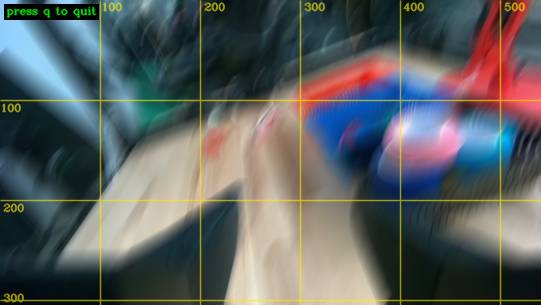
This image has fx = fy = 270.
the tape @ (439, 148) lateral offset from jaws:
right 125 mm
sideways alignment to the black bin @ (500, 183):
right 175 mm
